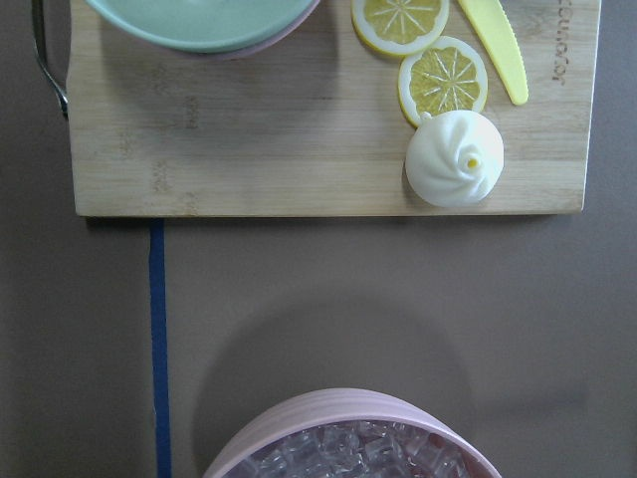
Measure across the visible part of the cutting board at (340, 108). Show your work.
True size: about 33.0 cm
Edges: (70, 108), (590, 108)
Size in the image = 590 - 70 = 520 px
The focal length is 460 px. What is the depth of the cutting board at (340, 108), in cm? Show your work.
Depth = focal length * true size / size in the image = 460 * 33.0 / 520 = 29.2 cm
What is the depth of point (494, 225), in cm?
31.6
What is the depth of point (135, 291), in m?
0.30
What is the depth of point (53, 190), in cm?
28.6
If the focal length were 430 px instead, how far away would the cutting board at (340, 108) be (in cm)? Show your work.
Depth = focal length * true size / size in the image = 430 * 33.0 / 520 = 27.3 cm
